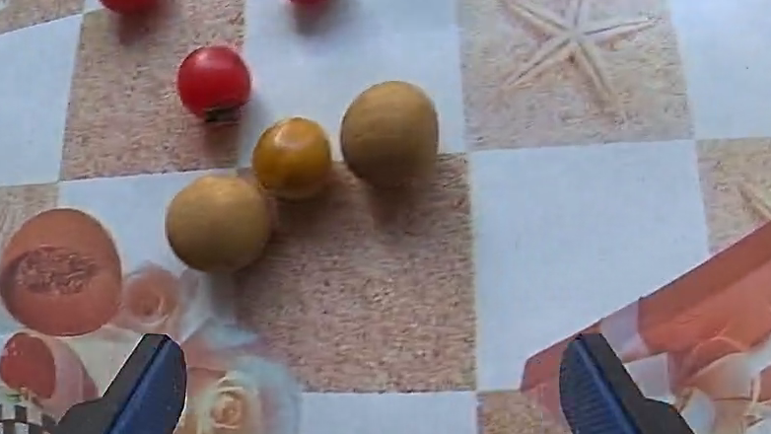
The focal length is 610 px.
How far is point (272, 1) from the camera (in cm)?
18.4
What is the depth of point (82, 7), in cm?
19.9
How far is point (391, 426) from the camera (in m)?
0.15
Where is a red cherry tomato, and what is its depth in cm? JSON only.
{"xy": [213, 76], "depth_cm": 16.1}
